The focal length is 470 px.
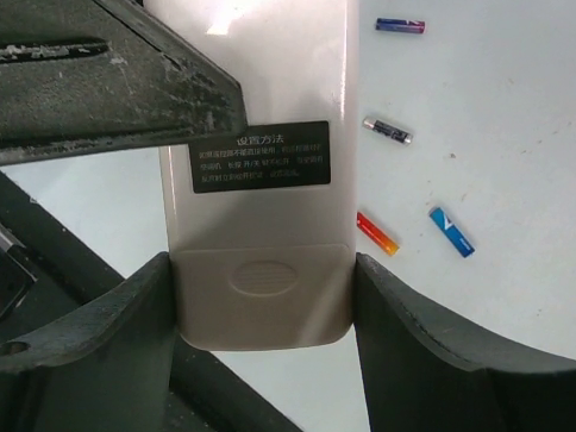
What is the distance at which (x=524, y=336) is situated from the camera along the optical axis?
1.142 ft

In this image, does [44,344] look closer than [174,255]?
Yes

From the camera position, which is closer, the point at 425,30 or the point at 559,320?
the point at 559,320

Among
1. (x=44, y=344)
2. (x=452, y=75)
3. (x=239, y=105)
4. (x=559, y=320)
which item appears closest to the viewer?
(x=44, y=344)

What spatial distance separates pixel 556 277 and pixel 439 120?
0.504 feet

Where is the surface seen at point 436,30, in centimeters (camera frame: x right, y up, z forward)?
(13.4, 16.8, 42.3)

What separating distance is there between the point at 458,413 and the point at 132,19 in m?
0.099

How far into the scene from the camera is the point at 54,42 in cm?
10.0

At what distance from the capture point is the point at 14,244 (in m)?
0.407

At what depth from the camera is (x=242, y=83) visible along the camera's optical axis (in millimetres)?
118

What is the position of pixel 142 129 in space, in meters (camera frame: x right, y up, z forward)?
(-0.034, 0.020, 0.107)

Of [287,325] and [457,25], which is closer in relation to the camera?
[287,325]

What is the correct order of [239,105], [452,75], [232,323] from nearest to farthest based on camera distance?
1. [239,105]
2. [232,323]
3. [452,75]

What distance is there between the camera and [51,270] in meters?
0.402

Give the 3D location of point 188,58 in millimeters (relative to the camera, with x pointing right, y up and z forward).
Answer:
(-23, 36, 105)

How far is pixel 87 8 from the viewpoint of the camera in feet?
0.326

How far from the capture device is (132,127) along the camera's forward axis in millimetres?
107

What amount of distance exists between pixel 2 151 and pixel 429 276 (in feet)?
1.057

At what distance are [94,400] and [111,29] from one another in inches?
3.02

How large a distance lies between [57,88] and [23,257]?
1.162 feet

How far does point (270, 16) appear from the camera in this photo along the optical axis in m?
0.114

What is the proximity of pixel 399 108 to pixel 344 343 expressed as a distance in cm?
20.3

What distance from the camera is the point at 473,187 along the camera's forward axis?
0.382m
